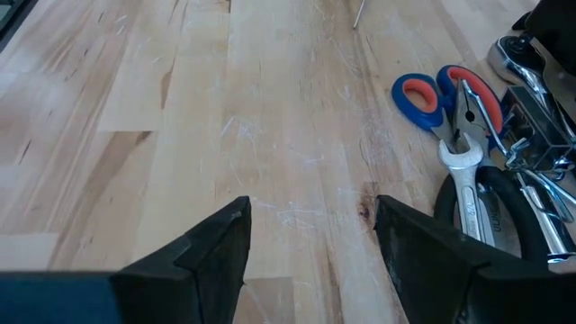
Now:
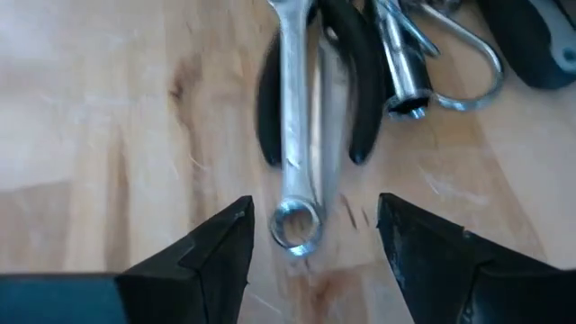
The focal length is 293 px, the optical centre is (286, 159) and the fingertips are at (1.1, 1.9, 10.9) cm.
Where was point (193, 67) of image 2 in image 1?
[373, 192]
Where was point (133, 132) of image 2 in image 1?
[335, 242]
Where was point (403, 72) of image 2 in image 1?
[550, 231]
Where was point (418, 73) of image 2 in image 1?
[564, 236]
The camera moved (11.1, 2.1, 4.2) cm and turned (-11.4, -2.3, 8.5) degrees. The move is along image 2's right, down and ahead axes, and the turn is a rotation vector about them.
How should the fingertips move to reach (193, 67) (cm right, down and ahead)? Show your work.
In image 1: (373, 192)
Lens distortion: small
Without the rotation = (373, 192) rotated by (11.4, 2.3, -8.5) degrees = (386, 119)
Disparity in x = 386 - 193 = 193 px
Pixels from centre = 386 - 286 = 100 px
Depth = (focal length · move right - pixels from centre · move ahead) / disparity = (293 · 11.1 - 100 · 4.2) / 193 = (3252.3 - 420) / 193 = 2832.3 / 193 = 14.7 cm
Right of the camera = (x - centre x) · depth / focal length = (193 - 286) · 14.7 / 293 = -4.7 cm
Down from the camera = (y - centre y) · depth / focal length = (67 - 159) · 14.7 / 293 = -4.6 cm
Offset = (right, down, depth) - fingertips = (-4.7, -4.6, 14.7) - (1.1, 1.9, 10.9) = (-5.8, -6.5, 3.8) cm
If I closed now, would that point be between the fingertips? no
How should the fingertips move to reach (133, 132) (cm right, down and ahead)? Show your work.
In image 1: (335, 242)
Lens distortion: small
Without the rotation = (335, 242) rotated by (11.4, 2.3, -8.5) degrees = (353, 174)
Disparity in x = 353 - 133 = 220 px
Pixels from centre = 353 - 286 = 67 px
Depth = (focal length · move right - pixels from centre · move ahead) / disparity = (293 · 11.1 - 67 · 4.2) / 220 = (3252.3 - 281.4) / 220 = 2970.9 / 220 = 13.5 cm
Right of the camera = (x - centre x) · depth / focal length = (133 - 286) · 13.5 / 293 = -7.0 cm
Down from the camera = (y - centre y) · depth / focal length = (132 - 159) · 13.5 / 293 = -1.2 cm
Offset = (right, down, depth) - fingertips = (-7.0, -1.2, 13.5) - (1.1, 1.9, 10.9) = (-8.1, -3.1, 2.6) cm
If I closed now, would that point be between the fingertips? no
